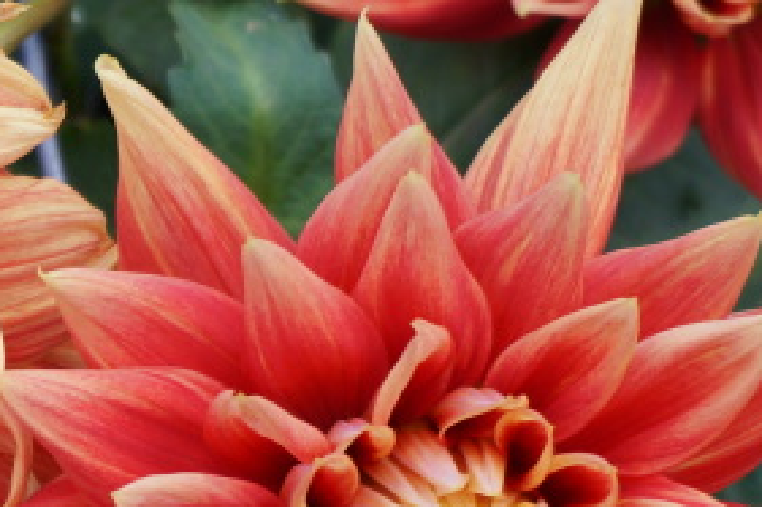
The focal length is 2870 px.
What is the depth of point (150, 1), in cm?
48.0
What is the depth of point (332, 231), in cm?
35.2
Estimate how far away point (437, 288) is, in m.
0.345
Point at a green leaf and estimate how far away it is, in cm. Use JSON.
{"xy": [258, 98], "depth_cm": 43.7}
